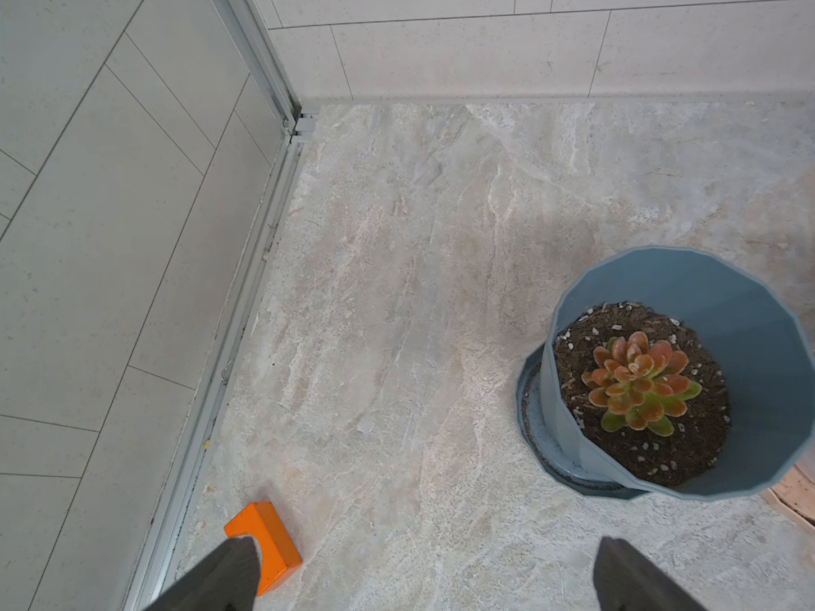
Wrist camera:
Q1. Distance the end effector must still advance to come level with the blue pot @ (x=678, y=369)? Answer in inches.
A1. 5.6 in

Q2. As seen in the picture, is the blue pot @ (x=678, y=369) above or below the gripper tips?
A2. above

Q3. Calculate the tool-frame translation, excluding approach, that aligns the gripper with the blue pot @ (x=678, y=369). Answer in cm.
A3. right by 16.0 cm / down by 3.6 cm

